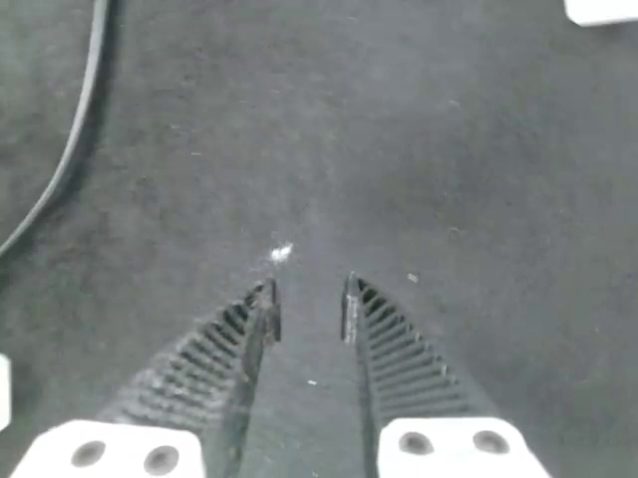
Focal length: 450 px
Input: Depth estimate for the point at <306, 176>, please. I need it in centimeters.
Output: Approximately 17 cm.
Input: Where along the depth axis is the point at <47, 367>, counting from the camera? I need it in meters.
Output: Approximately 0.17 m.
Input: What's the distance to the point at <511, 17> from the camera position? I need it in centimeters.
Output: Approximately 17 cm.
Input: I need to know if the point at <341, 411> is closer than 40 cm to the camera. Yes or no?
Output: Yes.
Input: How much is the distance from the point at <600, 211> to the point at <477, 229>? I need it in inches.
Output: Approximately 2 in.
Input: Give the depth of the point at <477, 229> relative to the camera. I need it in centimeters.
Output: Approximately 18 cm.
